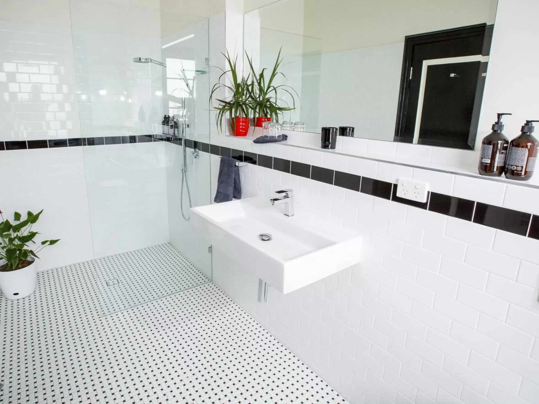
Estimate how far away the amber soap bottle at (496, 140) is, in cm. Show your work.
Edge pixels: (500, 112), (490, 176)
Real size: about 22.7 cm
Apparent size = sqrt((500 - 490)^2 + (176 - 112)^2) = 65 px
Focal length: about 320 px
Distance = focal length * real size / apparent size = 320 * 22.7 / 65 = 111.8 cm
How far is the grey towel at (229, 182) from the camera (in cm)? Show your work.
Edge pixels: (230, 157), (222, 202)
Real size: about 34.3 cm
Apparent size = sqrt((230 - 222)^2 + (202 - 157)^2) = 46 px
Distance = focal length * real size / apparent size = 320 * 34.3 / 46 = 238.6 cm
